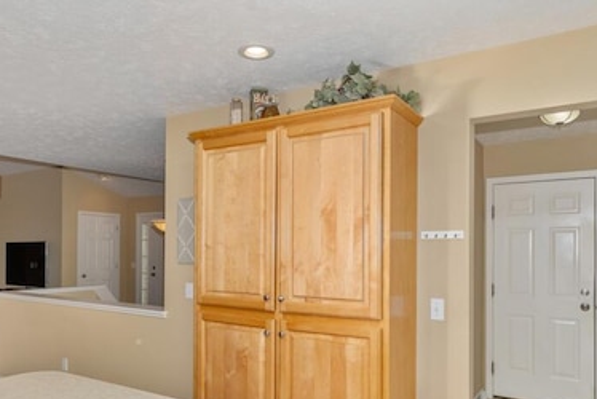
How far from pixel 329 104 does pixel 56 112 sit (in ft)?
7.25

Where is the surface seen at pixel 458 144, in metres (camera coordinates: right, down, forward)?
(0.81, -0.27, 2.54)

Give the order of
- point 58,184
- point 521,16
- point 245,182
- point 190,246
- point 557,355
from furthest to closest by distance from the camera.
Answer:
point 58,184, point 557,355, point 190,246, point 245,182, point 521,16

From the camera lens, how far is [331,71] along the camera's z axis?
2.75 meters

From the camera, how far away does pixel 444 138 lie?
102 inches

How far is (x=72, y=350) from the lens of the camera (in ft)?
13.2

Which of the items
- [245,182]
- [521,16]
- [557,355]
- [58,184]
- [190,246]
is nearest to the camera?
[521,16]

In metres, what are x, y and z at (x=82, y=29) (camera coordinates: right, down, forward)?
(-0.97, -0.76, 2.23)

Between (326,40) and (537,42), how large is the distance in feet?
3.22

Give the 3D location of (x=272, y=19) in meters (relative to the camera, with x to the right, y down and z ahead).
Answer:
(-0.12, -0.76, 2.16)

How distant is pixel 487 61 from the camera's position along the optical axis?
2.51 meters

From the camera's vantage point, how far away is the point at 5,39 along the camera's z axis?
2.31 m

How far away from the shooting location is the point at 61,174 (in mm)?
7688

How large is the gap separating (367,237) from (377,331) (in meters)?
0.43

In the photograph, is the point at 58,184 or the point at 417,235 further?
the point at 58,184

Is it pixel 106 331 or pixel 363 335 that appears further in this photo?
pixel 106 331

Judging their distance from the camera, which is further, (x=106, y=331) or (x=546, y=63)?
(x=106, y=331)

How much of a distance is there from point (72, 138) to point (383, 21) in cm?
323

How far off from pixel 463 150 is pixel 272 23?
1131mm

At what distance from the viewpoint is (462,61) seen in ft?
8.43

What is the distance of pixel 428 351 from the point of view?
2.52 m

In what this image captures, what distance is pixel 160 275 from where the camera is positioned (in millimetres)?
8864

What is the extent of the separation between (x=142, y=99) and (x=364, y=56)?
5.03ft
